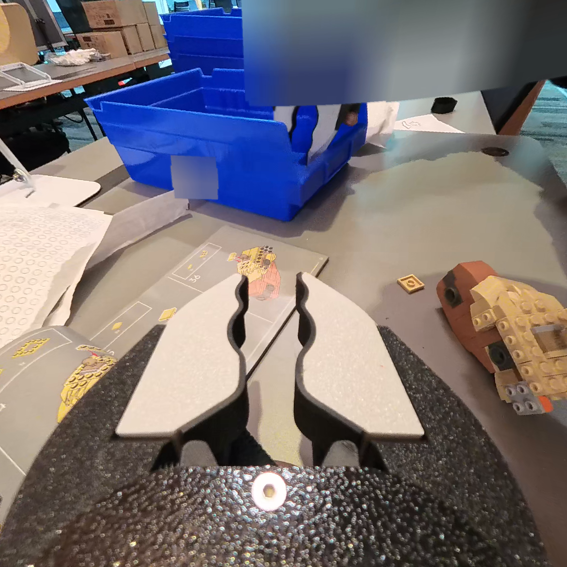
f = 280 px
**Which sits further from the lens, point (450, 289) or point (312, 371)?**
point (450, 289)

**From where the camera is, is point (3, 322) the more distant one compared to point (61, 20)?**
no

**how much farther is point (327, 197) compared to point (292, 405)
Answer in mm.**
190

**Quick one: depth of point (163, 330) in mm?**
89

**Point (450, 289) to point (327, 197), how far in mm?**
205

